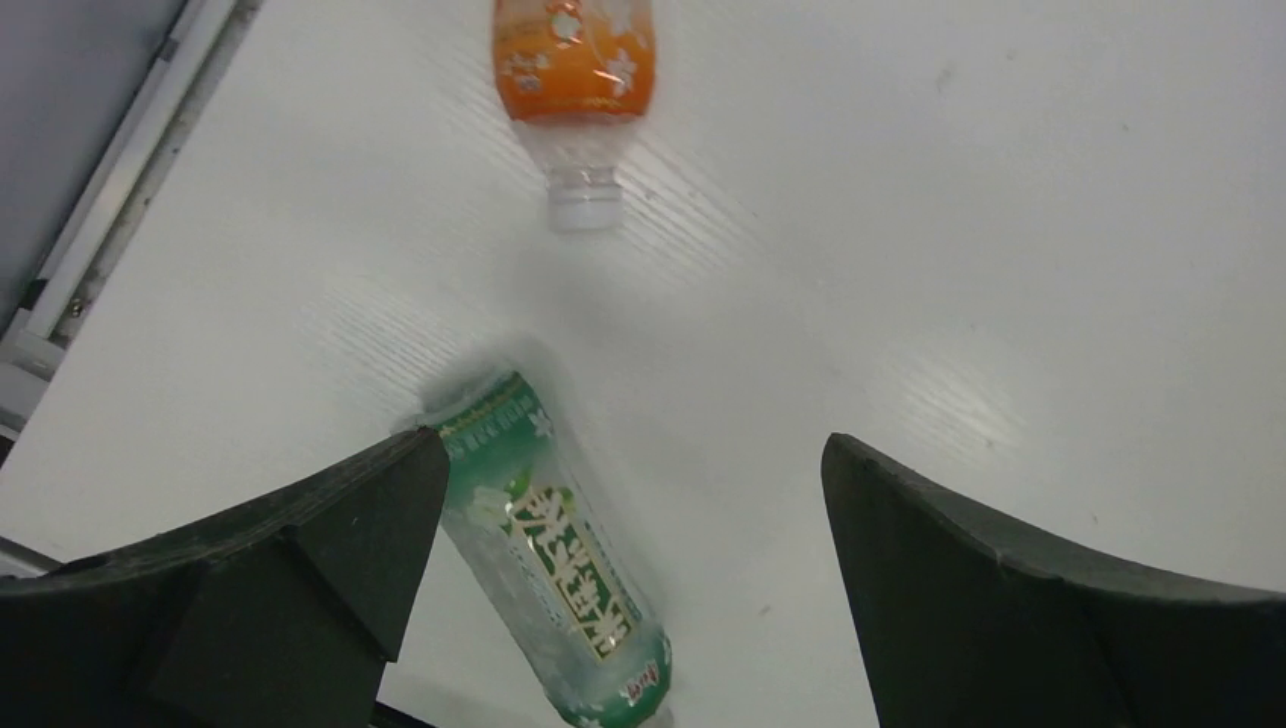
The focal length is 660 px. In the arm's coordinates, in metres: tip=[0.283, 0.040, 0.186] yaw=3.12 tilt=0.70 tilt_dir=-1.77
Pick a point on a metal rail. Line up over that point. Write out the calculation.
Metal rail: pixel (106, 197)
Going straight down, the gripper lands at: (594, 331)
Offset right in the image ~ -0.221 m
Offset up in the image ~ 0.064 m
Image right, in the arm's axes = (cos(yaw), sin(yaw)) = (cos(3.12), sin(3.12)) = (-1.000, 0.022)
Image up, in the arm's axes = (-sin(yaw), cos(yaw)) = (-0.022, -1.000)
Move = offset right * image right + offset up * image up = -0.221 * (-1.000, 0.022) + 0.064 * (-0.022, -1.000) = (0.220, -0.069) m
New position = tip + move = (0.283, 0.040) + (0.220, -0.069) = (0.503, -0.029) m
Length of the move = sqrt(0.220**2 + (-0.069)**2) = 0.231 m
Lined up before moving (within 0.02 m)? 0.231 >= 0.02, so no
